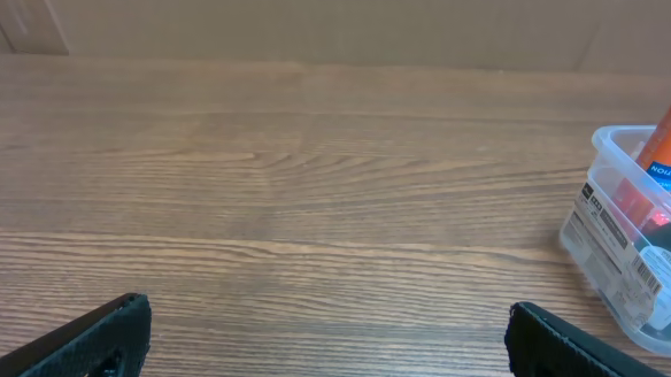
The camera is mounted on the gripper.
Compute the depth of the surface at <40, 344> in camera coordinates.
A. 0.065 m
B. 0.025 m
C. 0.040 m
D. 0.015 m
A. 0.065 m
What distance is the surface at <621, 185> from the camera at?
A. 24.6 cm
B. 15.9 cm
A. 24.6 cm
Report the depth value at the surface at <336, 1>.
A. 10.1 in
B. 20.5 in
B. 20.5 in
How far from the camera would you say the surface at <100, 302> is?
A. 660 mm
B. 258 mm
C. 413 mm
B. 258 mm
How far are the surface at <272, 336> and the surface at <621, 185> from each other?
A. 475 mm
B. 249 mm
B. 249 mm
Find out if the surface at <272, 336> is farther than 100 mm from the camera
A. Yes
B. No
A. Yes
